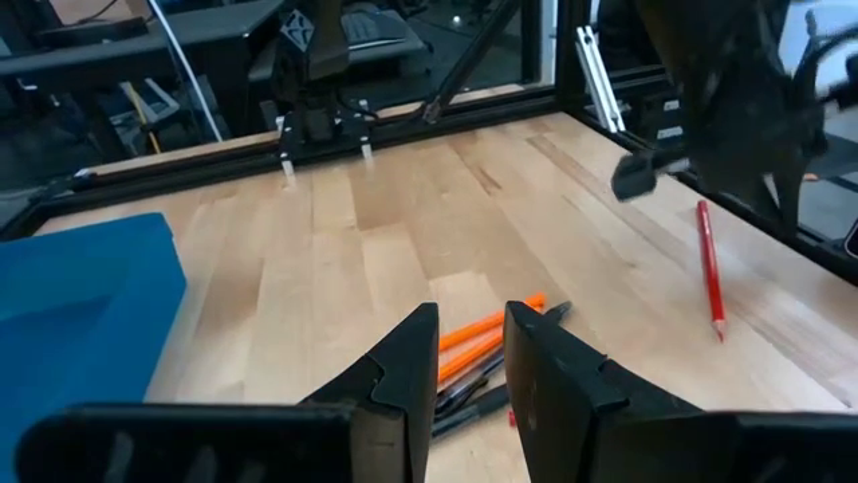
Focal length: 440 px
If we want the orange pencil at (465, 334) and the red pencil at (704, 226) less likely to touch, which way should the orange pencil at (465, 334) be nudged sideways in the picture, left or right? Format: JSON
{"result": "left"}
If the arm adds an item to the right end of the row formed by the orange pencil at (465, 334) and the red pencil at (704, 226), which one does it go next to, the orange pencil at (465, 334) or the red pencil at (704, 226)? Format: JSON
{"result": "the red pencil"}
